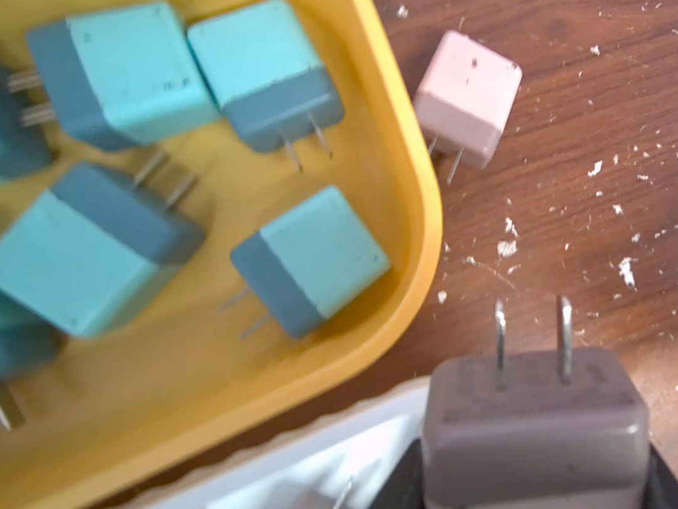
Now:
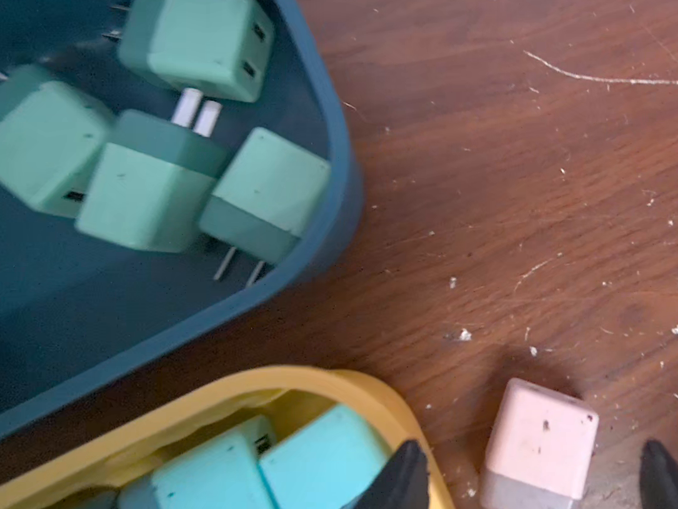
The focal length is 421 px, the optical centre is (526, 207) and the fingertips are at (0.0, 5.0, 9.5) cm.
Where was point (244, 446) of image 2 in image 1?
[171, 15]
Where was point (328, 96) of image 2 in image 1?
out of view
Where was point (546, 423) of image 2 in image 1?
[474, 61]
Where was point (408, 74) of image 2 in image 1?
out of view
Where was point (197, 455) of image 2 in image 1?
[118, 11]
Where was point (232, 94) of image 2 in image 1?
out of view
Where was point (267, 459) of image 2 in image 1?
[196, 30]
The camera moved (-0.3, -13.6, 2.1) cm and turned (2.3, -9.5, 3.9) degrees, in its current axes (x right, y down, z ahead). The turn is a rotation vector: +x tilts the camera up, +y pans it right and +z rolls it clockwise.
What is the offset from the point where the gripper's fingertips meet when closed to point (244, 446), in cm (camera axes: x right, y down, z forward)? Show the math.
Same point in image 1: (171, 15)
Lens distortion: small
Without the rotation = (171, 15) rotated by (-2.3, 9.5, -3.9) degrees = (271, 74)
Parallax in y = 74 − 446 = -372 px
Pixels from centre = 74 − 207 = -133 px
Depth = (focal length × move down − pixels from centre × move ahead) ÷ parallax = (421 × (-13.6) − (-133) × 2.1) ÷ (-372) = (-5725.6 − (-279.3)) ÷ (-372) = -5446.3 ÷ (-372) = 14.6 cm
Right of the camera ≈ -9.8 cm
Down from the camera ≈ 7.6 cm
Offset = (right, down, depth) − fingertips = (-9.8, 7.6, 14.6) − (0.0, 5.0, 9.5) = (-9.8, 2.6, 5.1) cm
Between the fingers? no
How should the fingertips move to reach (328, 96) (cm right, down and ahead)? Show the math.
Same point in image 1: out of view, so can't triangulate
Depth by eye ≈ 14.3 cm
Right of the camera ≈ -6.7 cm
Down from the camera ≈ -3.5 cm
Offset = (right, down, depth) − fingertips = (-6.7, -3.5, 14.3) − (0.0, 5.0, 9.5) = (-6.7, -8.5, 4.8) cm
Between the fingers? no
